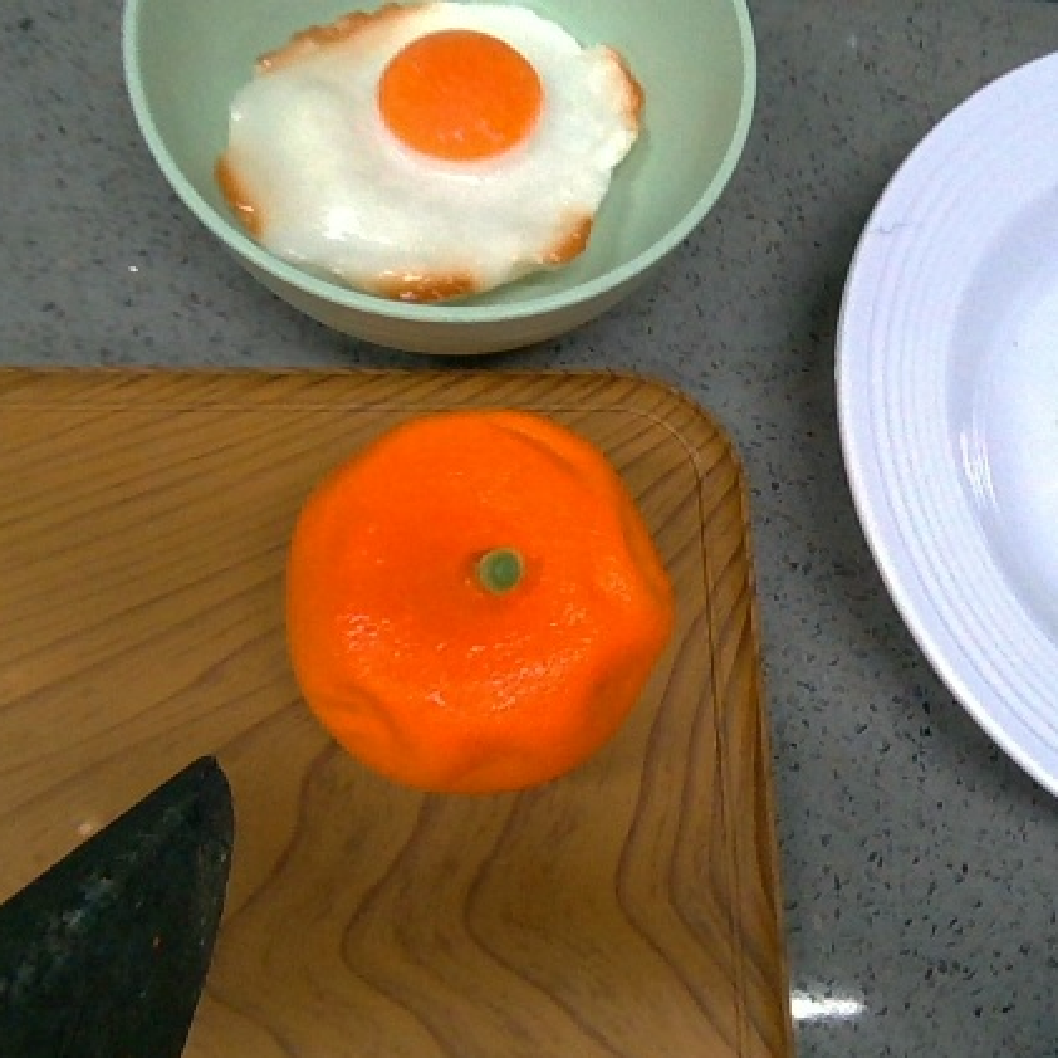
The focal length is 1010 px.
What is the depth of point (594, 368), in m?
0.26
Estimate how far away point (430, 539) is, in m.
0.17
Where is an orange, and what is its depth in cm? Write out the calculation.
Location: (478, 599)
Endpoints: (385, 434), (555, 774)
Apparent span = √((555 - 385)² + (774 - 434)²) = 380 px
Real span ≈ 6.9 cm
Distance = focal length × real span / apparent span = 1010 × 6.9 / 380 = 18.3 cm
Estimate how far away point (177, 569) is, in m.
0.23
